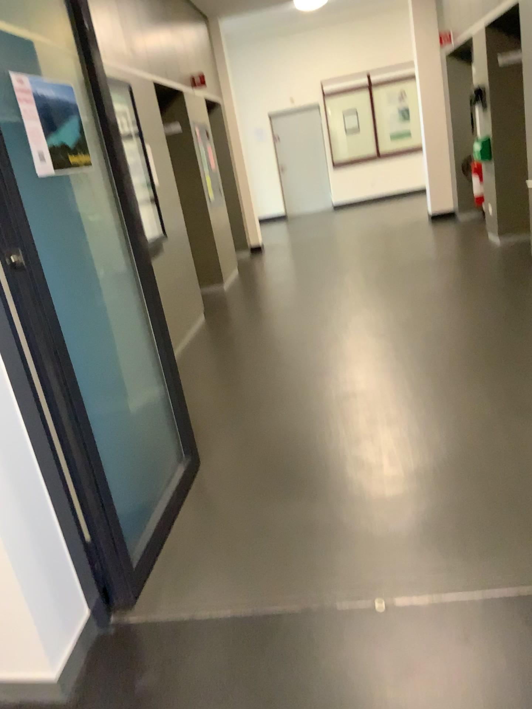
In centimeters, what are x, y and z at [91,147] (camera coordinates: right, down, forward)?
(-66, -77, 221)

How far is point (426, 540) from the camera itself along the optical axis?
2041 millimetres

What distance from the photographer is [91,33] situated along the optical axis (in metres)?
2.21

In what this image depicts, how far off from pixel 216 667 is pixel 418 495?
102cm

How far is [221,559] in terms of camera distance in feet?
7.02

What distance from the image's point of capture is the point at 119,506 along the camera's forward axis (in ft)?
6.86

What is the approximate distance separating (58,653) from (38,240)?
3.89 feet

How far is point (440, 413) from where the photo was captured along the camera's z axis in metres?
2.90

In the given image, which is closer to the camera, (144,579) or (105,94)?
(144,579)

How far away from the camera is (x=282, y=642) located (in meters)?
1.72

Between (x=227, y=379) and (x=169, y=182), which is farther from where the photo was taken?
(x=169, y=182)

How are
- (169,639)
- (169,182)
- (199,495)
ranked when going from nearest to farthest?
(169,639), (199,495), (169,182)

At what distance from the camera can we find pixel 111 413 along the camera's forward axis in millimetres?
2098

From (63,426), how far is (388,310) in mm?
3342

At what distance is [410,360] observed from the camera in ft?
11.9

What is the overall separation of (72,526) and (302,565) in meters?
0.78

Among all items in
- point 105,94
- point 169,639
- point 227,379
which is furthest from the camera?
point 227,379

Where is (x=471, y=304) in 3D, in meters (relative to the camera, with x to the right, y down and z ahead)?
(1.53, -0.36, 4.44)

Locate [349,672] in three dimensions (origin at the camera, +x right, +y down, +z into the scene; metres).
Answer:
(0.22, 0.86, 1.58)

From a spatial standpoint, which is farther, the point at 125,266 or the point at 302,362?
the point at 302,362

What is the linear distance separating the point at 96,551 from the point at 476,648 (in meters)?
1.17

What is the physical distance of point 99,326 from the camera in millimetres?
2088

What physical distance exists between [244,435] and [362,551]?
115 cm
